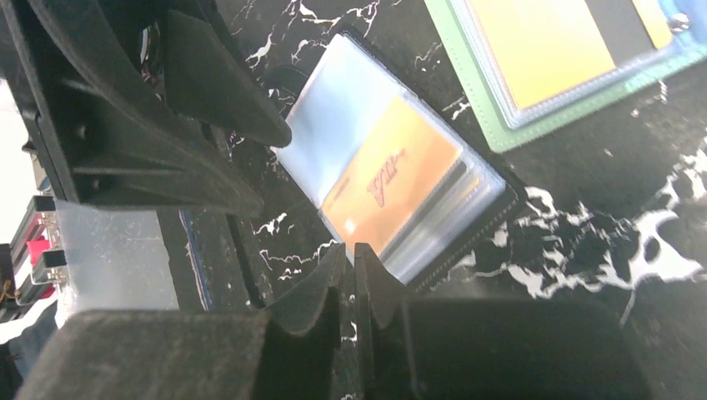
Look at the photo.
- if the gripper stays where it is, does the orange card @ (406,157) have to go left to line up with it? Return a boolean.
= True
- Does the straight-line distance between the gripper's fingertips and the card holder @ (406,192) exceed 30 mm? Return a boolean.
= True
